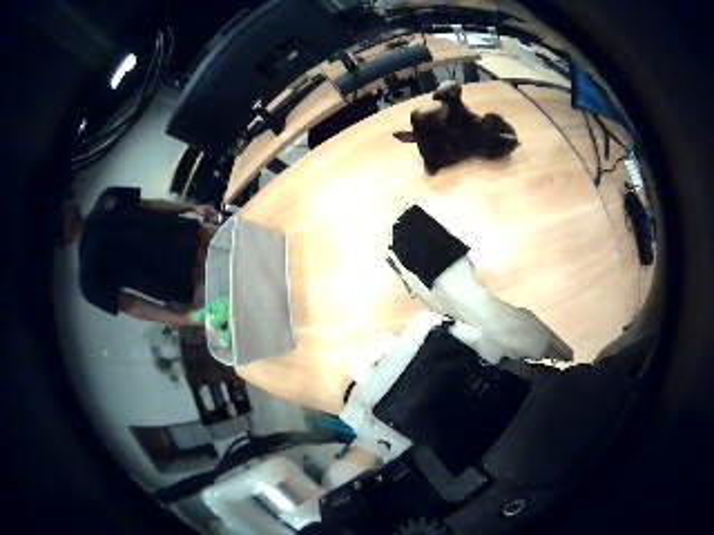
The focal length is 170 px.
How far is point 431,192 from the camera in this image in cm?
28.2

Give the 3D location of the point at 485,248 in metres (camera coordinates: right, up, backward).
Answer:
(0.207, 0.023, -0.226)

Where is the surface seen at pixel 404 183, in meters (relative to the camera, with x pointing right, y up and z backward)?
(0.101, 0.159, -0.312)

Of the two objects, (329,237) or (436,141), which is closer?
(436,141)

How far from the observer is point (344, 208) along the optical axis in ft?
1.235

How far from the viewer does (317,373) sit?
1.128ft

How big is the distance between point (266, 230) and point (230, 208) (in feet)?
6.779

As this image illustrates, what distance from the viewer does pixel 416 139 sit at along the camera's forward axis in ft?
0.749

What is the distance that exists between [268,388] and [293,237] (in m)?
0.493

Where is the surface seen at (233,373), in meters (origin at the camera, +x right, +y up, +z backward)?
(-1.681, -1.527, -1.721)

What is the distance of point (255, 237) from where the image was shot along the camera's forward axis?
1.213 ft

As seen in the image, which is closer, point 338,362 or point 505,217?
point 505,217

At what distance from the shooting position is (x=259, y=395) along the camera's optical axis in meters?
1.644

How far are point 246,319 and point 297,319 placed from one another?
12.9 cm

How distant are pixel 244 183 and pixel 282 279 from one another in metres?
0.540

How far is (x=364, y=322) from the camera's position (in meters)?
0.310

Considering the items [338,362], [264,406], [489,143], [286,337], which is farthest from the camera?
[264,406]

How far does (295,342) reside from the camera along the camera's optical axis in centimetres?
39.0

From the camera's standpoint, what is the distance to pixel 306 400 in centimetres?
34.8

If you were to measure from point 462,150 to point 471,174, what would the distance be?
0.162 feet

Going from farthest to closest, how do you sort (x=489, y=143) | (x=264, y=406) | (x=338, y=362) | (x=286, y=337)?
1. (x=264, y=406)
2. (x=286, y=337)
3. (x=338, y=362)
4. (x=489, y=143)

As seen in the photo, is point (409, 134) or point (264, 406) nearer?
point (409, 134)
